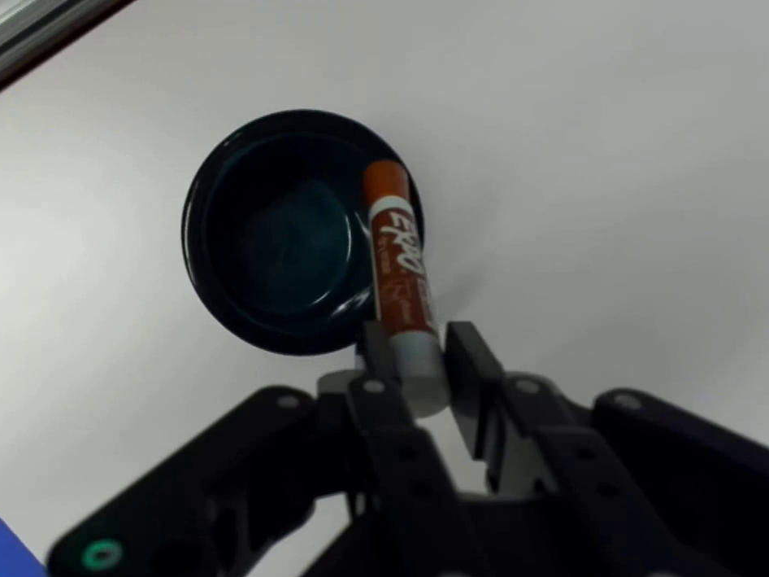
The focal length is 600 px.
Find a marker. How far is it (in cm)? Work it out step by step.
Position in the image: (401, 260)
Edge pixels: (375, 293), (427, 284)
Apparent span = sqrt((427 - 375)**2 + (293 - 284)**2) = 53 px
Physical span ~ 1.7 cm
Distance = focal length * physical span / apparent span = 600 * 1.7 / 53 = 19.2 cm
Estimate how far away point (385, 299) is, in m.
0.186
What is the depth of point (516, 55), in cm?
36.4
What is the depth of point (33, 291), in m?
0.322
